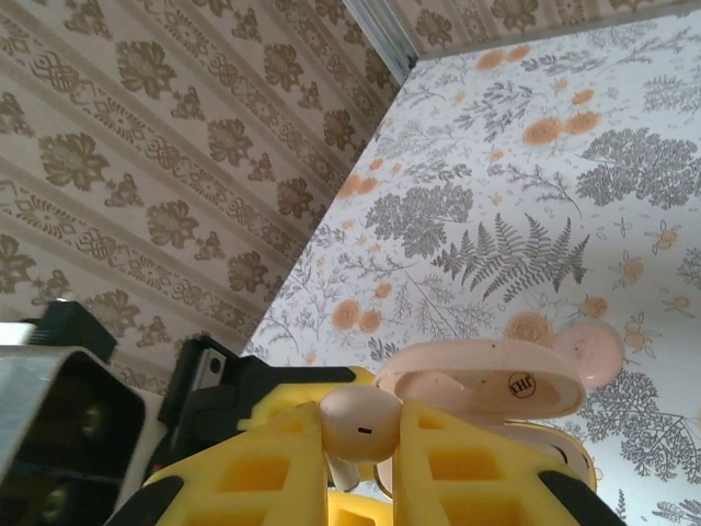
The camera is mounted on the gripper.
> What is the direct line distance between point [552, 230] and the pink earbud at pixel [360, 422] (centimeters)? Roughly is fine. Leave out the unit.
38
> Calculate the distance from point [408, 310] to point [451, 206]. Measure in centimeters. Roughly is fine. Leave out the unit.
14
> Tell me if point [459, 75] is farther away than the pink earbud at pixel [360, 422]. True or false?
True.
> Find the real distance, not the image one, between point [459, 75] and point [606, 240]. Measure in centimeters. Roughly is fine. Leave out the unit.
36
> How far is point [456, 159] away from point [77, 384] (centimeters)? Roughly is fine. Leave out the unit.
50
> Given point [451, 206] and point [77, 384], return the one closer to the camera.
point [77, 384]
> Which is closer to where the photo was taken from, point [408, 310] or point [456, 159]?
point [408, 310]
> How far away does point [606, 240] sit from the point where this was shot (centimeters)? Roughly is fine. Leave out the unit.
37
